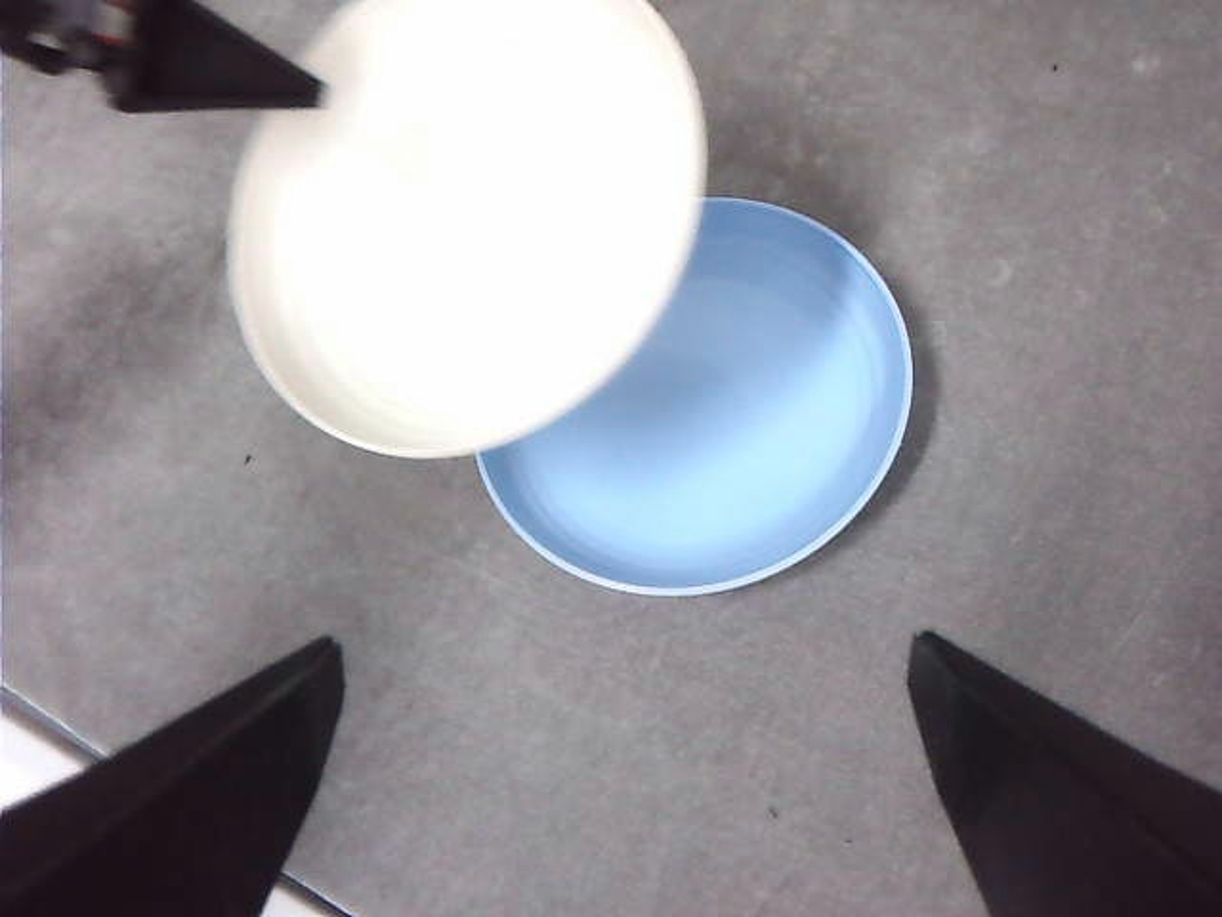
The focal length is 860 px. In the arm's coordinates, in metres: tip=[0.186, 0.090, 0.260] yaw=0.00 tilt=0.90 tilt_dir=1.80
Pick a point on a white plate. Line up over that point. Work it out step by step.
White plate: pixel (468, 213)
Spot straight below the gripper: (797, 829)
Error right in the picture ≈ -0.095 m
Error up in the picture ≈ 0.212 m
Picture right, in the arm's axes = (cos(yaw), sin(yaw)) = (cos(0.00), sin(0.00)) = (1.000, 0.000)
Picture up, in the arm's axes = (-sin(yaw), cos(yaw)) = (0.000, 1.000)
Move = error right · picture right + error up · picture up = -0.095 · (1.000, 0.000) + 0.212 · (0.000, 1.000) = (-0.095, 0.212) m
New position = tip + move = (0.186, 0.090) + (-0.095, 0.212) = (0.091, 0.302) m
Length of the move = √((-0.095)² + 0.212²) = 0.232 m
Lined up before moving (within 0.02 m)? 0.232 ≥ 0.02, so no
